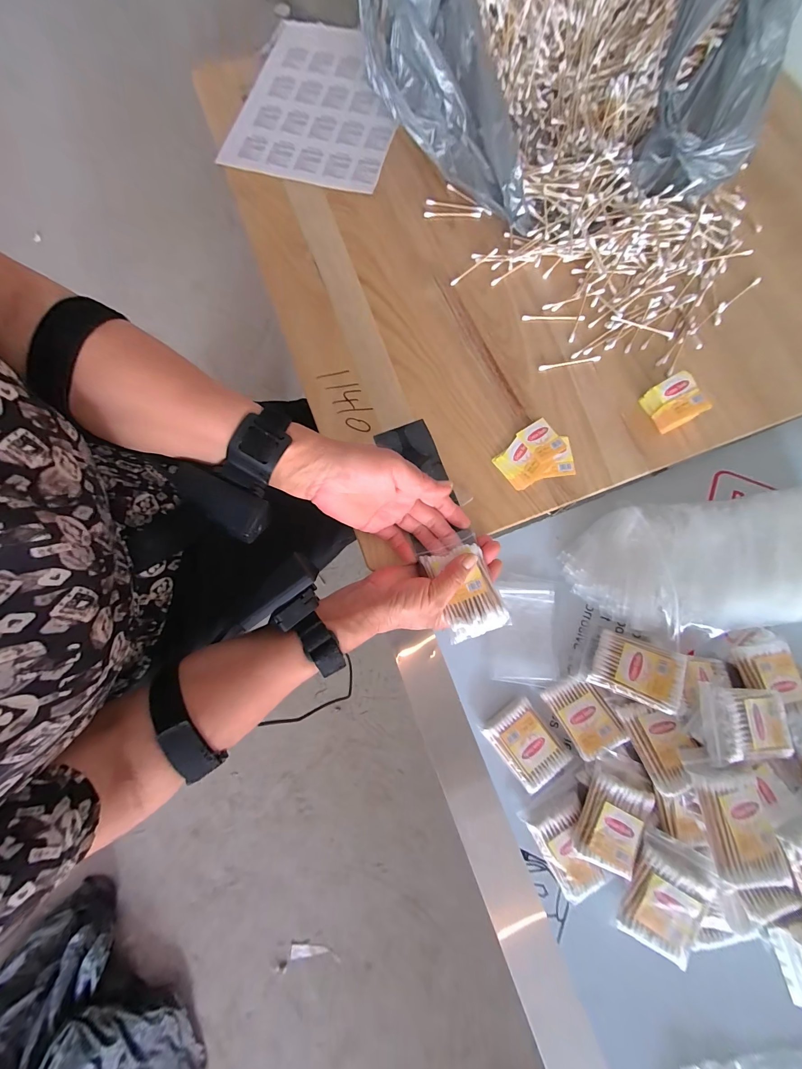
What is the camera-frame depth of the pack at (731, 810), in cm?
28.4
